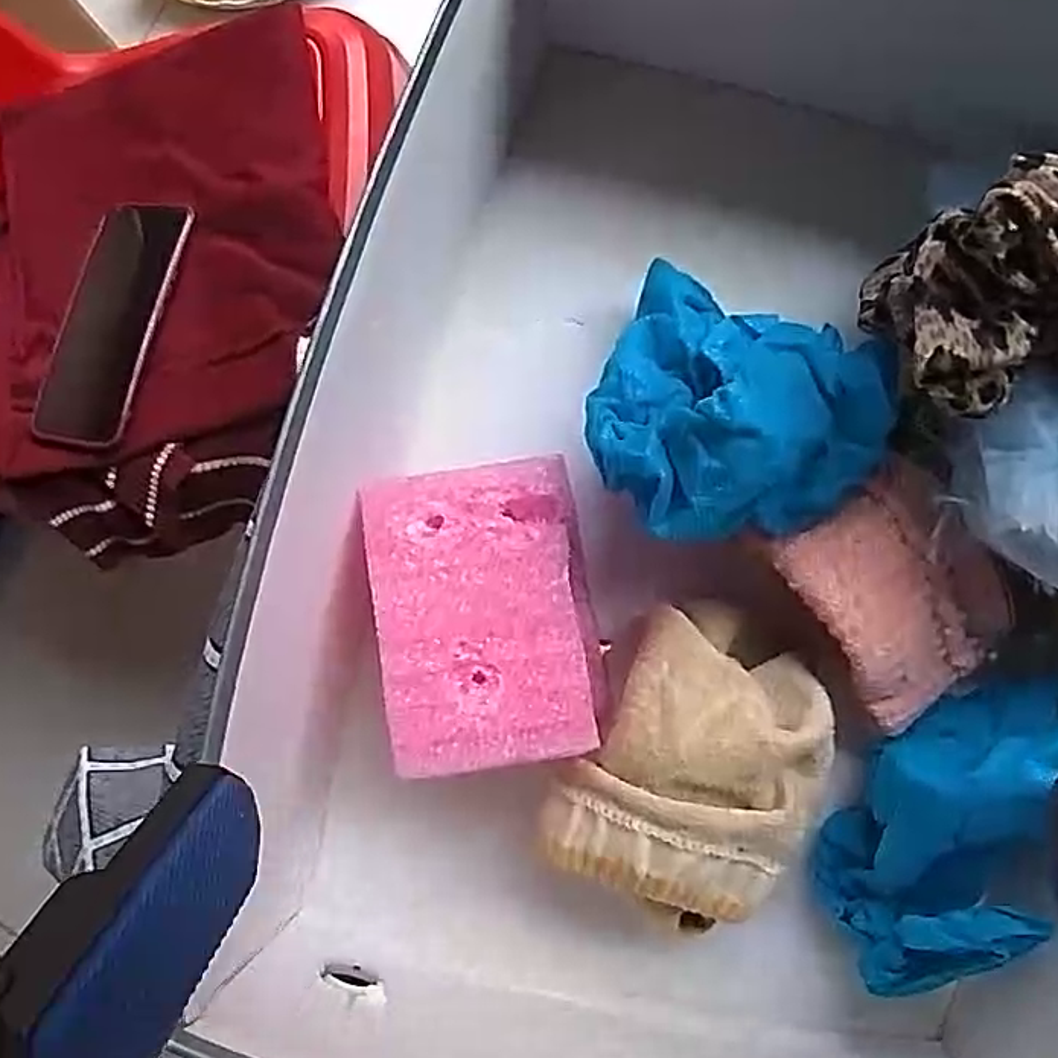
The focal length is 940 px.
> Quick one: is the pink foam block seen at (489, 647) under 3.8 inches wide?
Yes.
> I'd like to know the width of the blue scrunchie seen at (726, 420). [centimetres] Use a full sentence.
The width of the blue scrunchie seen at (726, 420) is 7 centimetres.
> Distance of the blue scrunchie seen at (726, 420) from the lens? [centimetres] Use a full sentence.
The distance from the camera to the blue scrunchie seen at (726, 420) is 18 centimetres.
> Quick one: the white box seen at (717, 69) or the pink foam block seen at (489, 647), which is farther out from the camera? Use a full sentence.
Of the pink foam block seen at (489, 647) and the white box seen at (717, 69), the camera is farther from the white box.
